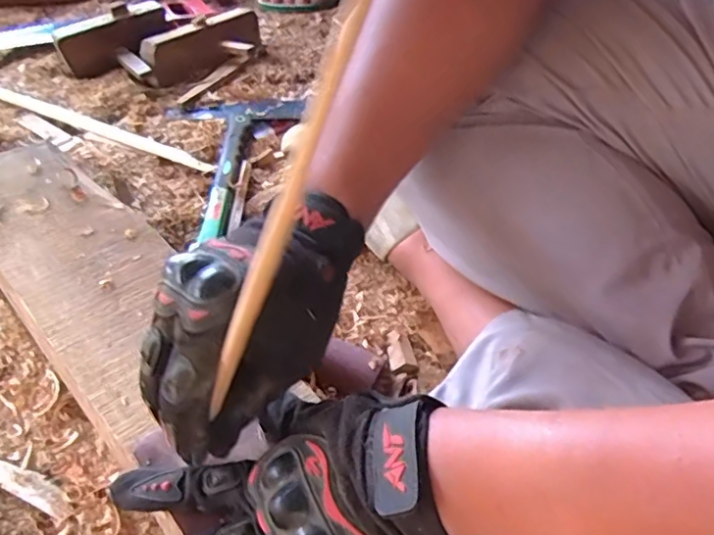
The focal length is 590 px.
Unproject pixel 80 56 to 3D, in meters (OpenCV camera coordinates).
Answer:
(-0.367, -0.281, 0.766)

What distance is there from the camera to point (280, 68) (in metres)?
0.816

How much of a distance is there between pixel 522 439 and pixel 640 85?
247mm

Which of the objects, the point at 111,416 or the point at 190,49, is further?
the point at 190,49

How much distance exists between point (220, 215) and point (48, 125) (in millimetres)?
264

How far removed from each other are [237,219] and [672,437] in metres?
0.434

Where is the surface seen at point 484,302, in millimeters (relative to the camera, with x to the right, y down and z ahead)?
(98, 27, 471)

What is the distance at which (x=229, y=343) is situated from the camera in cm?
28.3

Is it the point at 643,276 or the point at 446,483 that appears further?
the point at 643,276

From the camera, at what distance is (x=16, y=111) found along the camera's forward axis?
0.668 m

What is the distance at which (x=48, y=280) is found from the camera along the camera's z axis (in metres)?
0.447

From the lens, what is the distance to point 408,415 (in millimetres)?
278

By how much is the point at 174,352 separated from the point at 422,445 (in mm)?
130

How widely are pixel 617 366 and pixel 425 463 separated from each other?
0.549 feet

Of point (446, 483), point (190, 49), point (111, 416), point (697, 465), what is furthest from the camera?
point (190, 49)

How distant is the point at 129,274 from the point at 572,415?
0.344m

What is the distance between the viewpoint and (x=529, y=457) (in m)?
0.246

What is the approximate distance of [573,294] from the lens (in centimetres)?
38.5

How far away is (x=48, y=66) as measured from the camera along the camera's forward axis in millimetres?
756

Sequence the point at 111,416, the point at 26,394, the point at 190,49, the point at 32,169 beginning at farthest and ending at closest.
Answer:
the point at 190,49 → the point at 32,169 → the point at 26,394 → the point at 111,416

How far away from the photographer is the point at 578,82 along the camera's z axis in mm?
388

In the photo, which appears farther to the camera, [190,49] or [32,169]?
[190,49]

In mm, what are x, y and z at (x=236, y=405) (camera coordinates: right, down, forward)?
(-66, 76, 322)
